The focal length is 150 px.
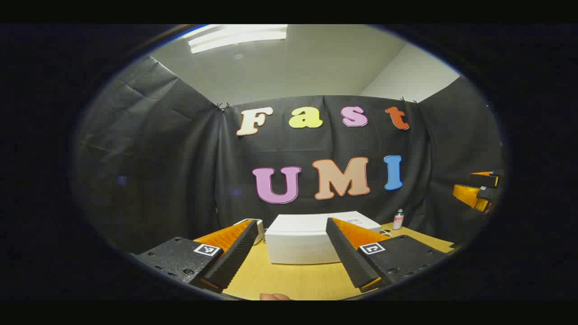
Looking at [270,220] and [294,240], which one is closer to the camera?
[294,240]

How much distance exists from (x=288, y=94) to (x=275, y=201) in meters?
1.937

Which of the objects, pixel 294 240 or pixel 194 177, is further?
pixel 194 177

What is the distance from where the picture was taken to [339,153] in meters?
0.833

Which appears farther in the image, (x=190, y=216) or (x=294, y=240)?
(x=190, y=216)

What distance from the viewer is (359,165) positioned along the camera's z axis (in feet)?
2.682

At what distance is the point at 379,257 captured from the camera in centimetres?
5.3

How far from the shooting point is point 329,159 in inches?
33.39

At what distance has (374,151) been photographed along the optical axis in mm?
809

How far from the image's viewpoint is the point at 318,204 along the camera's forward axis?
83.3 centimetres

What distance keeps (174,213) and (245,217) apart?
18.30 inches

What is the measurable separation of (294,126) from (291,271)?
86.8 centimetres

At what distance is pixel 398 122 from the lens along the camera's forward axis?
781 millimetres

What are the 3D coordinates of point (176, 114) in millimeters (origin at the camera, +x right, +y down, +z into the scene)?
(-669, -349, 601)

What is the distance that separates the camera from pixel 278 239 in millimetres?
442

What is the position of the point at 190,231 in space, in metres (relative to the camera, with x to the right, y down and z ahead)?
(-0.603, 0.450, 0.630)

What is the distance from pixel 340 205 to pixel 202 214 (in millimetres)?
889

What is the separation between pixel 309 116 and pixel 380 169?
1.978 ft

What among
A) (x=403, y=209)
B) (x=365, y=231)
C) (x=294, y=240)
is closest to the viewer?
(x=365, y=231)

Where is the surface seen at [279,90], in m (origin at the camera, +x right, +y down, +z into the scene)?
(-0.159, -1.356, 1.962)

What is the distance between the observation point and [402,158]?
735mm

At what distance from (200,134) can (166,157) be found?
1.032 feet

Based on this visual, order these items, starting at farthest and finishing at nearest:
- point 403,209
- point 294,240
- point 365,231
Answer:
point 403,209
point 294,240
point 365,231
